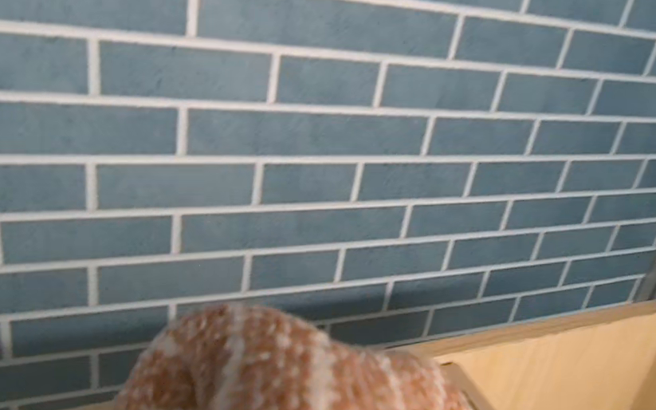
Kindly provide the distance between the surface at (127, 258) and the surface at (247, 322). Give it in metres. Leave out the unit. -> 0.361
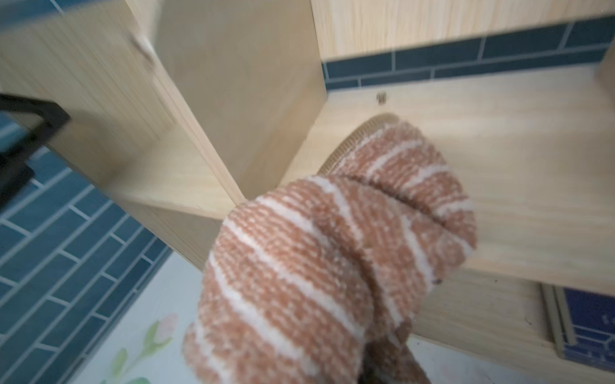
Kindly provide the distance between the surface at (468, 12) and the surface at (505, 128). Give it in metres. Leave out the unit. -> 0.081
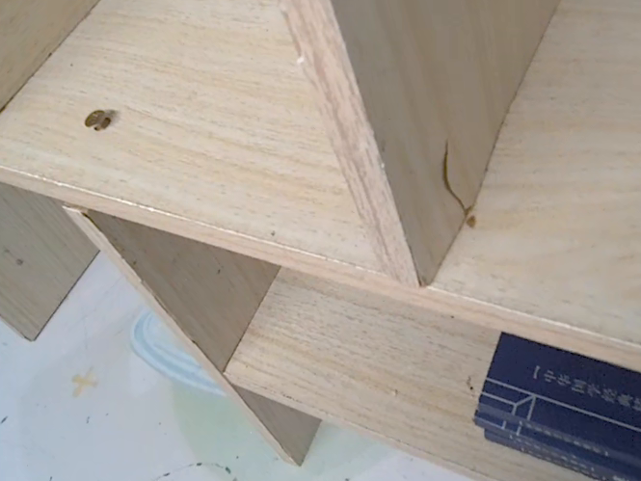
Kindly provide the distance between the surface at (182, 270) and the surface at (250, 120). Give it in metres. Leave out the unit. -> 0.088
